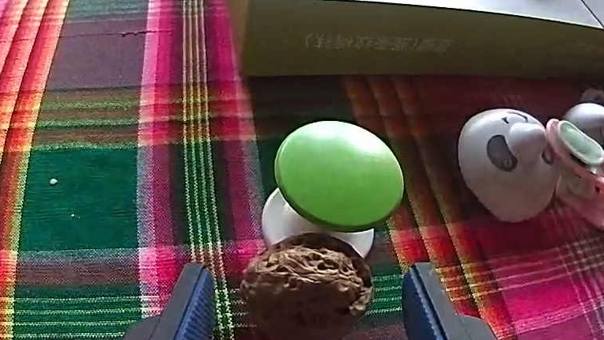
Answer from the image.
Looking at the walnut seen at x=304, y=290, how wide is it, in cm?
~2.9cm
Looking at the green knob seen at x=339, y=175, how wide is it, in cm?
~3.3cm
Which is nearer to the camera, would you say: the walnut seen at x=304, y=290 or the plaid cloth?
the walnut
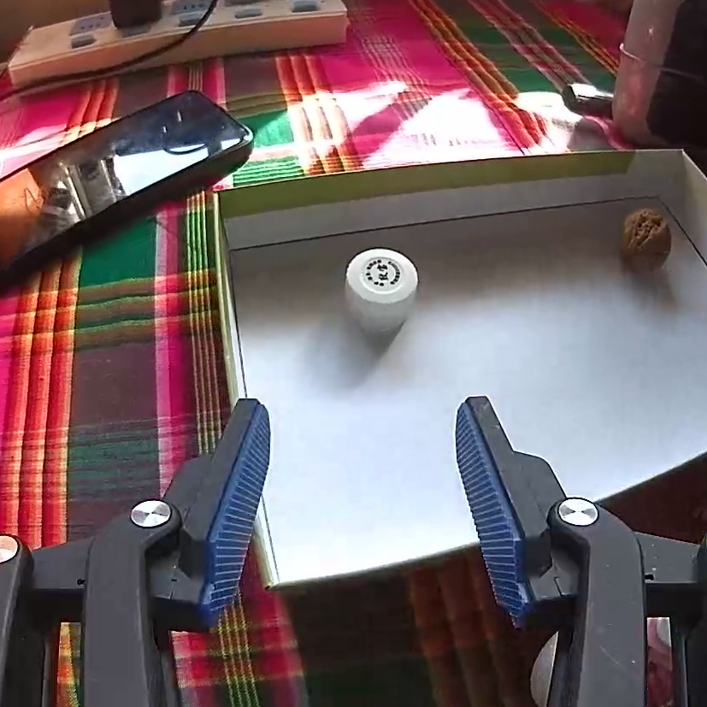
Looking at the white cap seen at x=382, y=277, how wide is it, in cm?
~2.6cm
